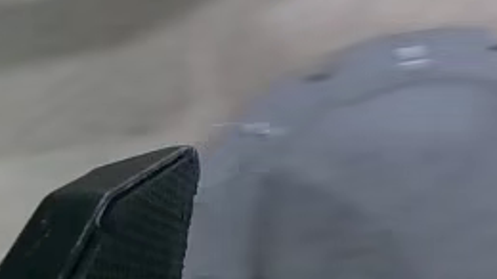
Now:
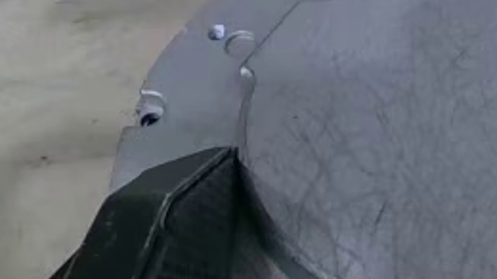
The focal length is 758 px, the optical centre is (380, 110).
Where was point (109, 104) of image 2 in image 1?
hidden
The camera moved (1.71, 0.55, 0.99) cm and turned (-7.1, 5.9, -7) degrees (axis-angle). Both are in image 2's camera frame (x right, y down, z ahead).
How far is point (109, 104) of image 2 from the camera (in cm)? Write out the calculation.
In image 1: hidden, so can't triangulate
Estimated depth ≈ 14.6 cm
